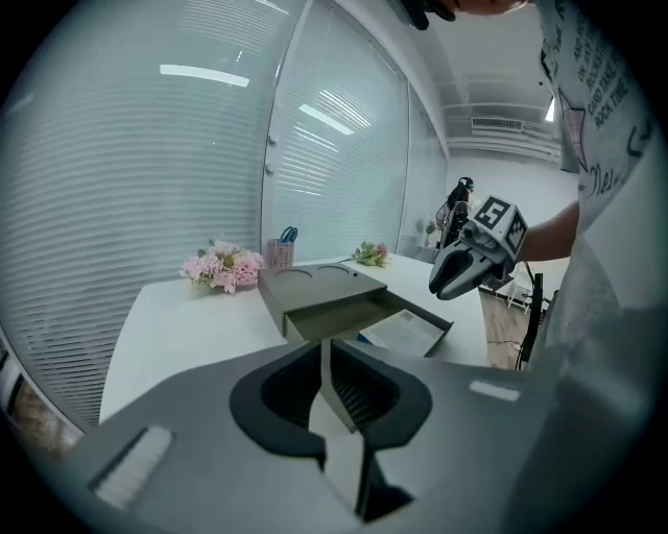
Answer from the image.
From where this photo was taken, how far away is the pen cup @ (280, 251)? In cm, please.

43.9

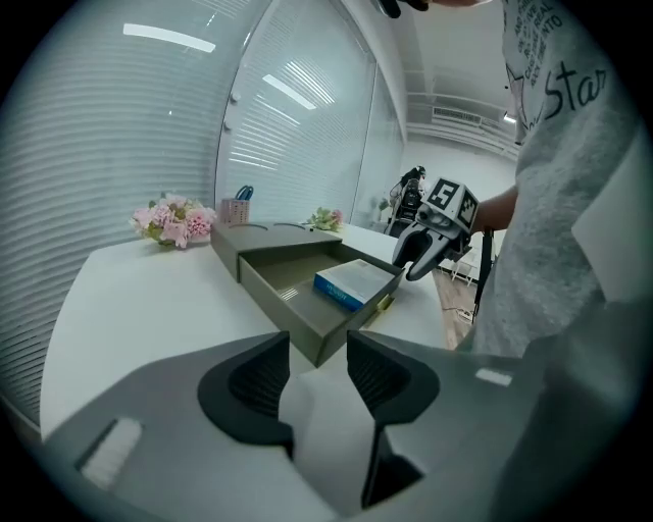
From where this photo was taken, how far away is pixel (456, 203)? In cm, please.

19.9

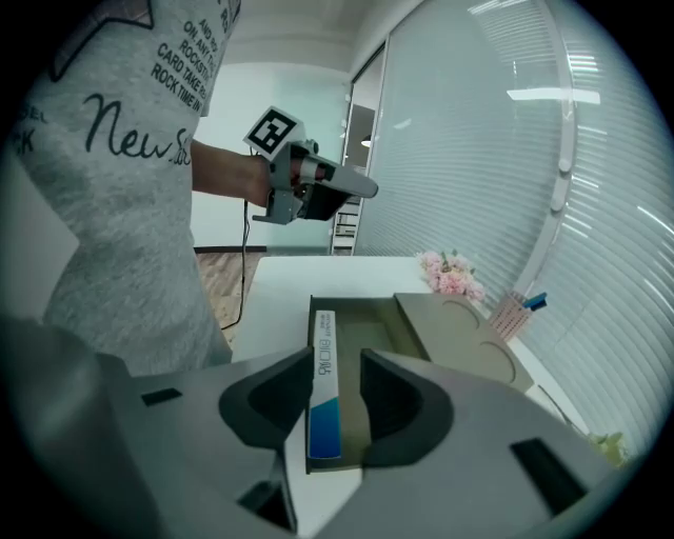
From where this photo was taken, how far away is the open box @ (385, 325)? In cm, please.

26.8

